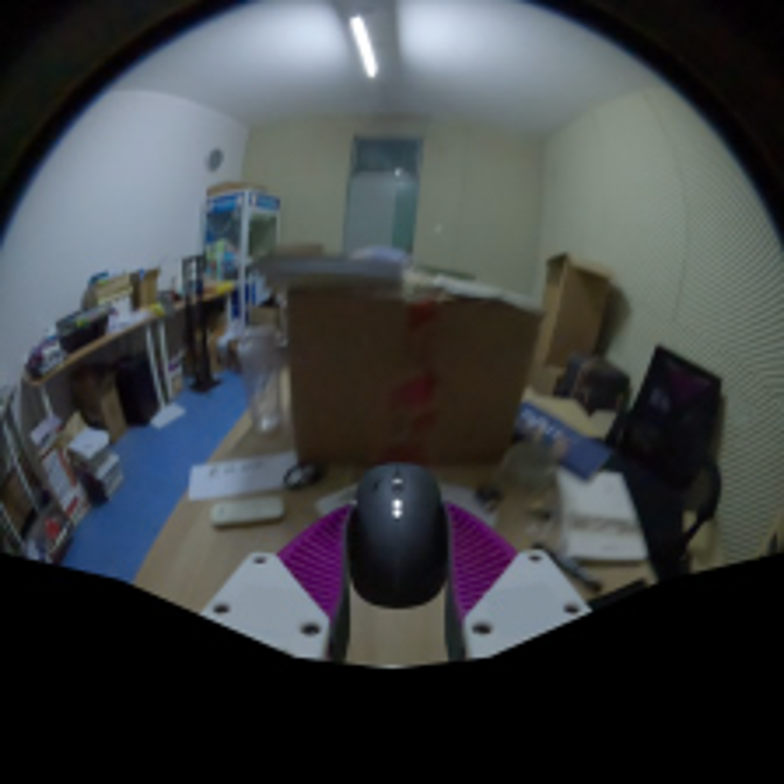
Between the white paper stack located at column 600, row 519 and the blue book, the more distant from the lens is the blue book.
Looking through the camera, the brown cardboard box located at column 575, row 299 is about 1737 mm away.
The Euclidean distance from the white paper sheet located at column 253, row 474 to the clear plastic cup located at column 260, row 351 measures 225 mm.
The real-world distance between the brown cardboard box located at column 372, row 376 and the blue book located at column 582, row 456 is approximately 484 mm.
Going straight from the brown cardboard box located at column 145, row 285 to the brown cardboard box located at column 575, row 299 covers 3202 mm.
